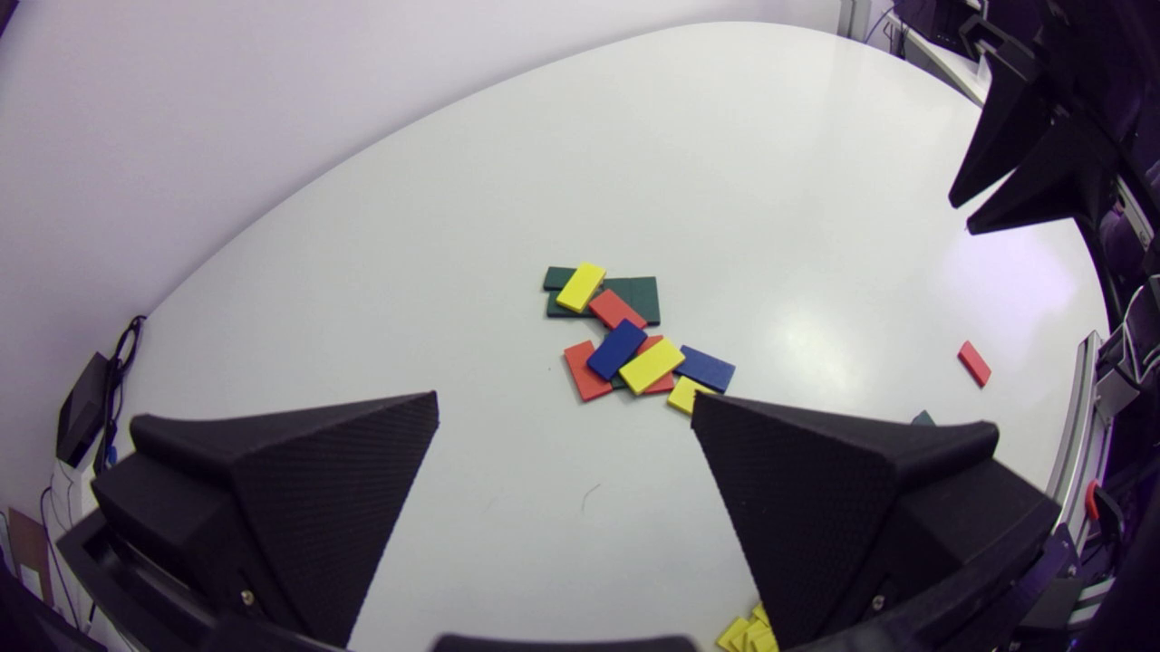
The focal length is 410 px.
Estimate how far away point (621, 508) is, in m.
0.227
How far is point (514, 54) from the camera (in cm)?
58.7
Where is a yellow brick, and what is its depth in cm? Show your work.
Position in the image: (582, 286)
Endpoints: (567, 307), (595, 265)
Span in the image = √((595 − 567)² + (307 − 265)²) = 50 px
Physical span ≈ 4.1 cm
Depth = focal length × physical span / span in the image = 410 × 4.1 / 50 = 33.6 cm
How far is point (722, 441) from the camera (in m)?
0.091
